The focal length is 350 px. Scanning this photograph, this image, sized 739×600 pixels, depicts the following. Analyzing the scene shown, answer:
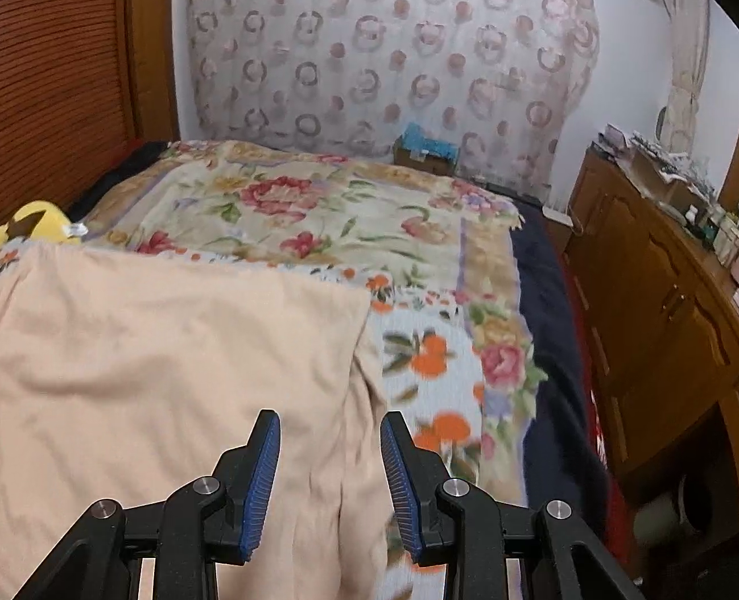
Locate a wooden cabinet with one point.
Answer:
[668,305]

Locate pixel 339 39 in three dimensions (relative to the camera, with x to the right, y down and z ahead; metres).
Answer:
(-0.112, -1.418, 1.509)

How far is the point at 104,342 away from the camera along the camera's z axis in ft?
0.740

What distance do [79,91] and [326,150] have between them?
56.80 inches

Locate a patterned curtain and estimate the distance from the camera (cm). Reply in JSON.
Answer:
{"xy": [396, 50], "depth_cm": 151.9}

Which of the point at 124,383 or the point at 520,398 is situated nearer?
the point at 124,383

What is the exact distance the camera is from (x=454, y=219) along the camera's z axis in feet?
3.425

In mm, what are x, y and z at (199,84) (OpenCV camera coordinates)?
(-1021, -1412, 1733)

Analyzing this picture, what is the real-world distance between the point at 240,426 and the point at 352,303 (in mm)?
131

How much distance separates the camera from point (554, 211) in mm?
1865

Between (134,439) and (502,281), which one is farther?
(502,281)

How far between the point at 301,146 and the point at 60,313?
1.967 metres

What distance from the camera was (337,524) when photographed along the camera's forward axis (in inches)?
5.86

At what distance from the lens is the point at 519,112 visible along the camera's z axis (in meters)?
1.572

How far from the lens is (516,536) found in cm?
6.3

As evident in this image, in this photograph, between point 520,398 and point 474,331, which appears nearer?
point 520,398

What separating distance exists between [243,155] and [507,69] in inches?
55.16

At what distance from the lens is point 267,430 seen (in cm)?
10.0

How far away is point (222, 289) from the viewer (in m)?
0.281
